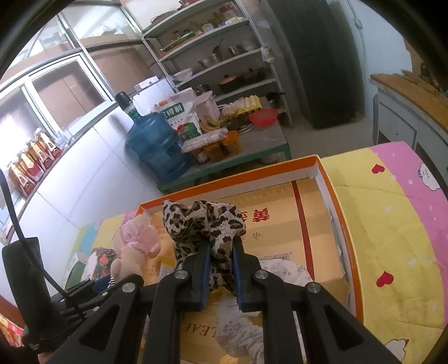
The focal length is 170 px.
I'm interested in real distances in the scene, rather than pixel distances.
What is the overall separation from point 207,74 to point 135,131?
4.320ft

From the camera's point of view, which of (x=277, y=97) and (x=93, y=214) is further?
(x=277, y=97)

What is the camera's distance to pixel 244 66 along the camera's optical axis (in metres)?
1.501

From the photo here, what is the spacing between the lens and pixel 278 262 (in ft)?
0.454

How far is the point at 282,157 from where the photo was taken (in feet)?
4.528

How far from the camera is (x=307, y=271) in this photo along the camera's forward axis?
12.1cm

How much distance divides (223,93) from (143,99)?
0.913 m

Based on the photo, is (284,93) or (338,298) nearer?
(338,298)

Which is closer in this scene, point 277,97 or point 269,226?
point 269,226

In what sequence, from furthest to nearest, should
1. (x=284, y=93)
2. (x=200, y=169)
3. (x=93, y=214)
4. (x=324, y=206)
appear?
(x=284, y=93) → (x=200, y=169) → (x=93, y=214) → (x=324, y=206)

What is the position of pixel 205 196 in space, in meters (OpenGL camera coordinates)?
(-0.025, -0.001, -0.253)

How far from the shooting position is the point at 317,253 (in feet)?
0.443

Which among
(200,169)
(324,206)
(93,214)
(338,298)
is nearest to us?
(338,298)

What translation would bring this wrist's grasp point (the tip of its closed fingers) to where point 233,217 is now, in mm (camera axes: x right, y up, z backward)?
(7, 21, 7)

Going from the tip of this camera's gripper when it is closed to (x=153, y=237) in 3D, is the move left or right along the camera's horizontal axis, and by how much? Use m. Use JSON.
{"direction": "left", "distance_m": 0.085}

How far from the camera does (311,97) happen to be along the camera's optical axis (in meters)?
1.265

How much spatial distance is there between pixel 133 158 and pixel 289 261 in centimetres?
99.7

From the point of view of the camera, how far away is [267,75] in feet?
4.580

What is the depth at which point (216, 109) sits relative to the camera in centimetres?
127.3

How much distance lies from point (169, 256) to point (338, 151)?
152.7 cm

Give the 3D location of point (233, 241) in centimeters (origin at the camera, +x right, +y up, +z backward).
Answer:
(0.7, -3.0, -10.8)

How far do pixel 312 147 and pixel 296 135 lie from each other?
0.943 feet

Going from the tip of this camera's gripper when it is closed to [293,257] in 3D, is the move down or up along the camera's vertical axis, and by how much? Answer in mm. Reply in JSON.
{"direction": "down", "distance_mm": 21}

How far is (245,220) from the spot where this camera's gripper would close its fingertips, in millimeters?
82

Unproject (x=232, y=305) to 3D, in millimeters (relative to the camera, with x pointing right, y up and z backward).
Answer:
(8, -88, -117)

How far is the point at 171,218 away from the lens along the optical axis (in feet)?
0.382

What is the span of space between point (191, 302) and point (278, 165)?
0.593 ft
